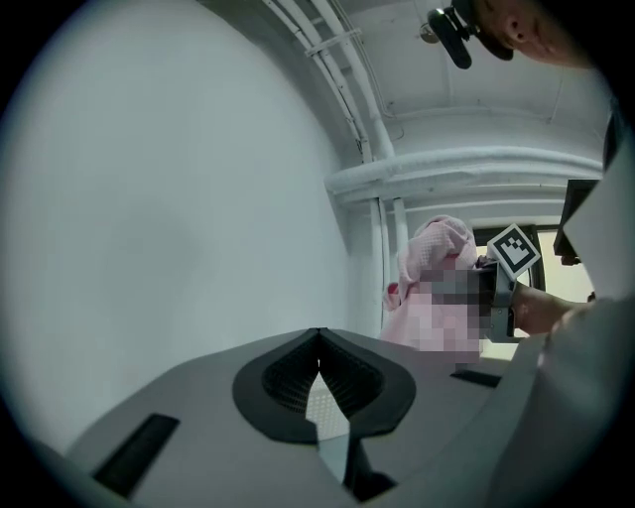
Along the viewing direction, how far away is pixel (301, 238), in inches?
32.2 in or so.
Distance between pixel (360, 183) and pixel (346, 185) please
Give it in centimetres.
The distance is about 10.6 cm.
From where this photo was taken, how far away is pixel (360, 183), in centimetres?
Around 103.8 cm.
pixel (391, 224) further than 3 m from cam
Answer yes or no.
no
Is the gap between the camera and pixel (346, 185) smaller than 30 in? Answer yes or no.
no
